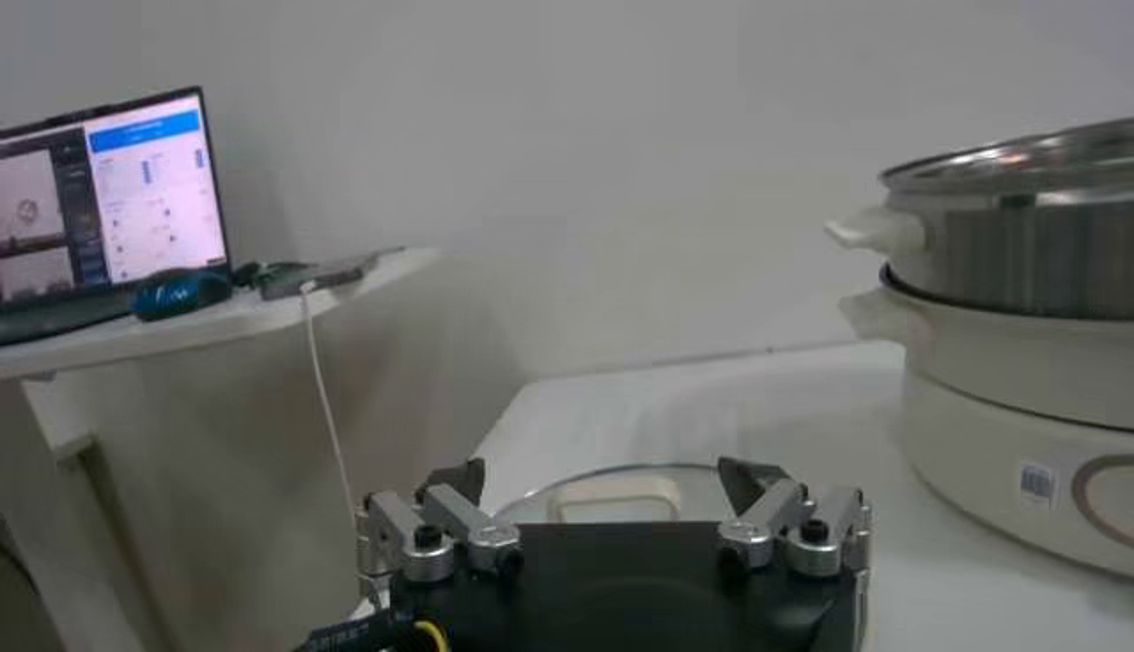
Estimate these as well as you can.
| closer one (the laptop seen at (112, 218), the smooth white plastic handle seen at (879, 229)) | the smooth white plastic handle |
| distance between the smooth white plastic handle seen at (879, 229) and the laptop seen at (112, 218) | 891mm |
